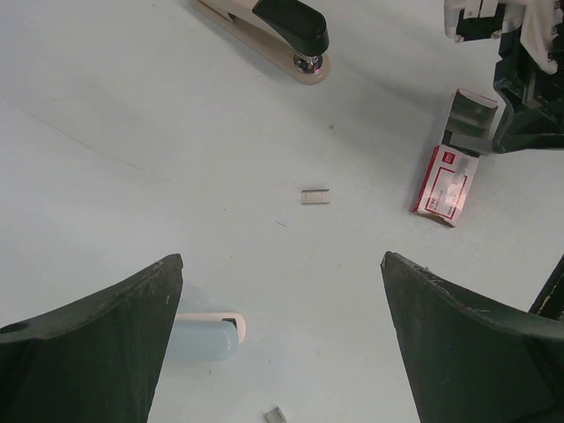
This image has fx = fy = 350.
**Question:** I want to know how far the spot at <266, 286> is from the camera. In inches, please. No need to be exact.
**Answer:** 13 in or so.

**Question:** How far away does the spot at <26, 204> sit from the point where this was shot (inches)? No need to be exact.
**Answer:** I'd estimate 13 in.

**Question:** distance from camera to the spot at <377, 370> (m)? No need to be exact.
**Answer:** 0.32 m or so.

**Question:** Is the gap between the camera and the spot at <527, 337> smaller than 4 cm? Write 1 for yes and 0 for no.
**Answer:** 0

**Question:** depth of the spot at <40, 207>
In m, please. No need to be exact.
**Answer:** About 0.33 m.

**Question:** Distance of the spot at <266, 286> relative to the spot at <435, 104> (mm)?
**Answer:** approx 239 mm

